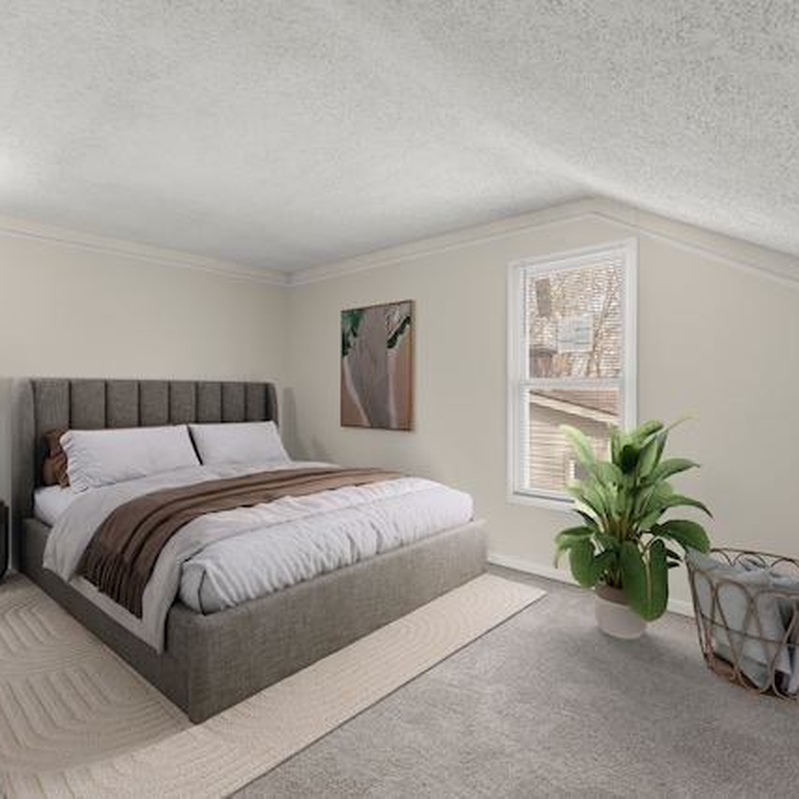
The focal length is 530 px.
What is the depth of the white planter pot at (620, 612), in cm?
265.6
